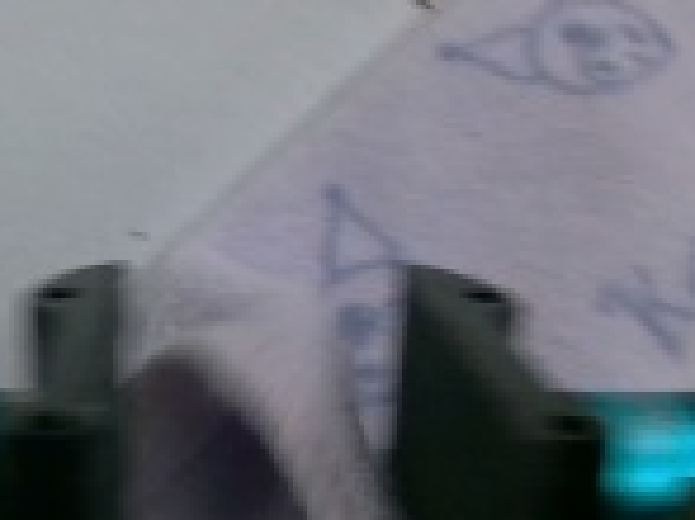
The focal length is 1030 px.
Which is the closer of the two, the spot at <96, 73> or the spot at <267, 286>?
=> The spot at <267, 286>
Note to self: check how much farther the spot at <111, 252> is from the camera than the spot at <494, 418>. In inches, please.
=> 1.8 inches
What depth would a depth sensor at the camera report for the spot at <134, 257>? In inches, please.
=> 5.1 inches
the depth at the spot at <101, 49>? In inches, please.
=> 5.6 inches
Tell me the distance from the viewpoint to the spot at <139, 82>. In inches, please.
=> 5.6 inches
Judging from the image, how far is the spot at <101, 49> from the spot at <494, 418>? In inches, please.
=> 3.4 inches
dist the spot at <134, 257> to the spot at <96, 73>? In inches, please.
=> 1.1 inches
